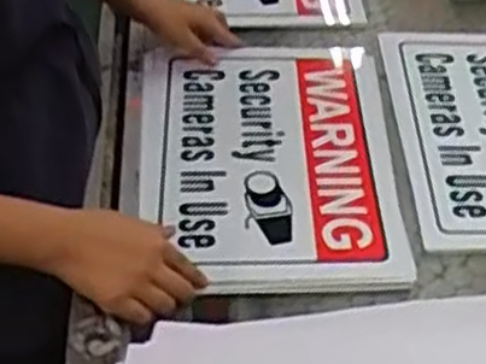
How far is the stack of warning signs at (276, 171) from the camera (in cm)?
96.9
